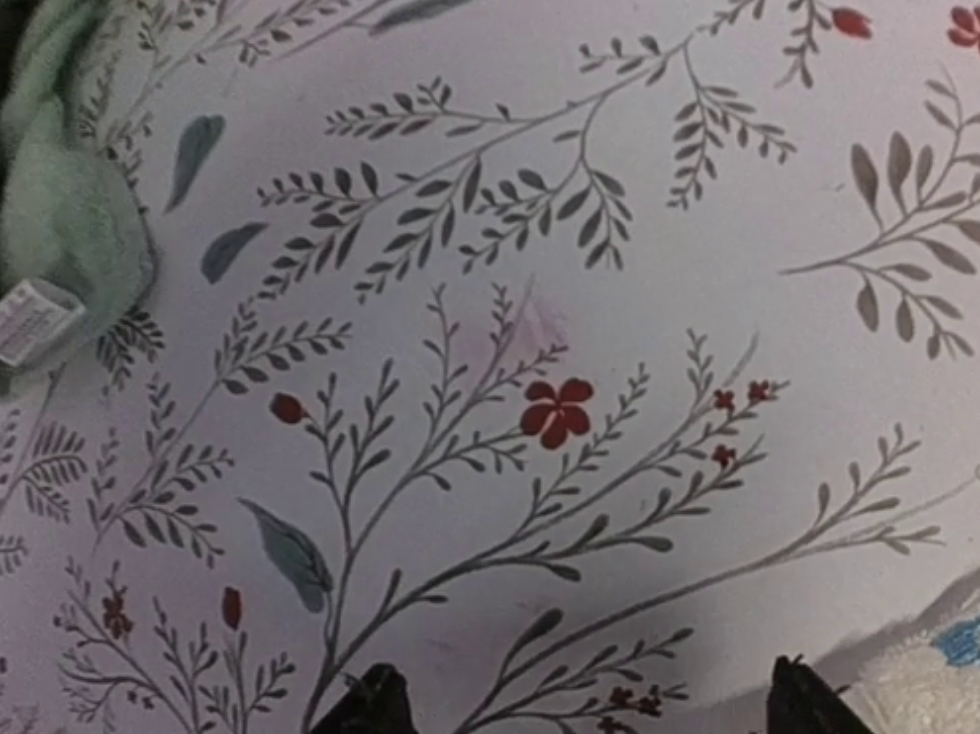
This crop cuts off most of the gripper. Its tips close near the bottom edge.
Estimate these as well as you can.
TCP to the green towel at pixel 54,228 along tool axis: 9.8 centimetres
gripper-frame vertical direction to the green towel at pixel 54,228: up
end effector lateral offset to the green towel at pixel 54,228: left 16.4 centimetres
